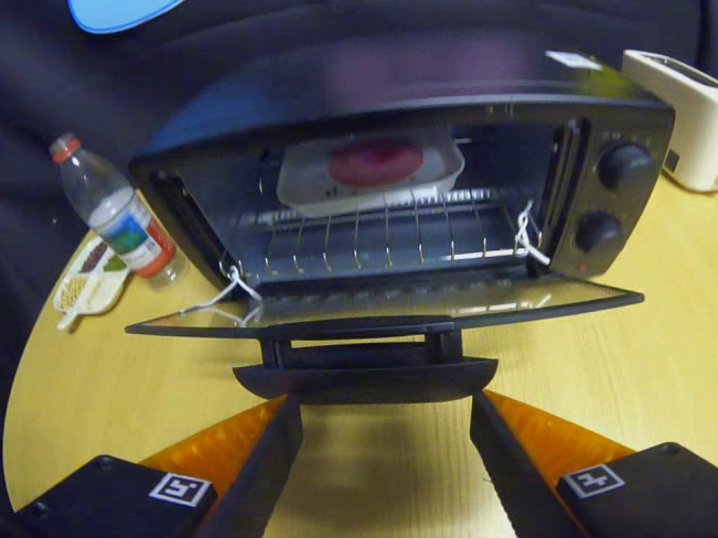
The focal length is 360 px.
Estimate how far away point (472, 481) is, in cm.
16.2
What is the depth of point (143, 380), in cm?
22.5
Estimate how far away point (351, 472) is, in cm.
17.6
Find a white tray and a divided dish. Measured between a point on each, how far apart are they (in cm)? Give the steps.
White tray: at (442, 171), depth ≈ 32.1 cm
Divided dish: at (89, 284), depth ≈ 29.4 cm
Offset in the image plane ≈ 41.0 cm
Depth offset = 32.1 − 29.4 = 2.7 cm
Distance = √(offset in the image plane² + depth offset²) = √(41.0² + 2.7²) = 41.1 cm
